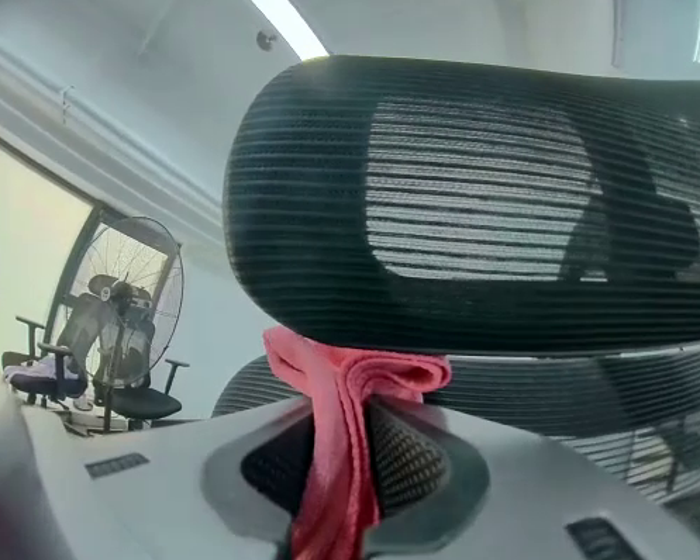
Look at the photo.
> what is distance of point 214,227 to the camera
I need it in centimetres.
198.6cm from the camera.
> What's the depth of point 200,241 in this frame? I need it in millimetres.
Estimated at 1949mm.
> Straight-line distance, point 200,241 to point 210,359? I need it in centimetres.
I'd say 125.6cm.
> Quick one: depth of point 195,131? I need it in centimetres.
Point 195,131 sits about 165.8cm away.
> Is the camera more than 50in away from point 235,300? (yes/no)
yes
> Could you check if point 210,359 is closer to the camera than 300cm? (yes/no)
yes
